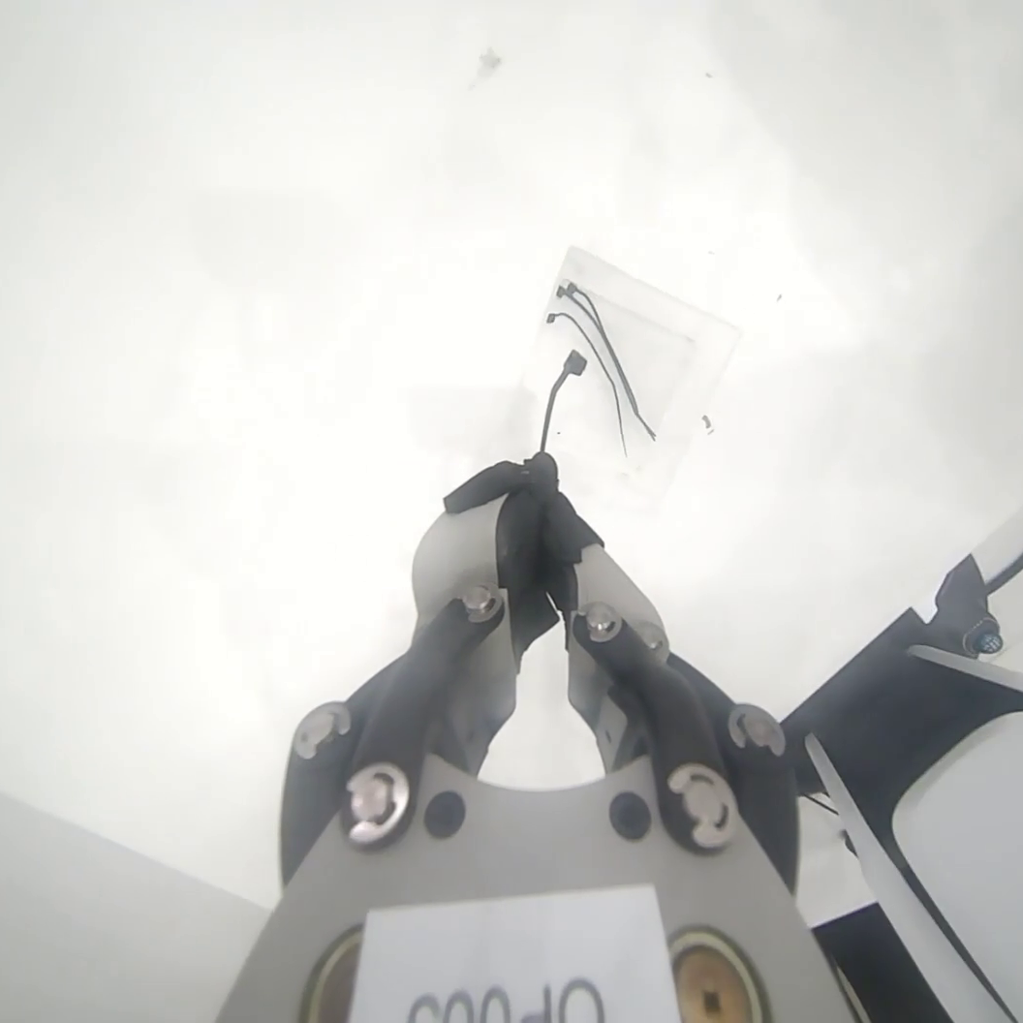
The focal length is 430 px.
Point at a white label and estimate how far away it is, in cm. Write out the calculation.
Position in the image: (565, 957)
Edge pixels: (361, 954), (667, 954)
Size in pixels = 667 − 361 = 306 px
Actual size ≈ 3.3 cm
Depth = focal length × actual size / size in pixels = 430 × 3.3 / 306 = 4.6 cm
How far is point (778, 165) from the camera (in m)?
0.229
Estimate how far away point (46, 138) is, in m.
0.200
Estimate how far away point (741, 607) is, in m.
0.298
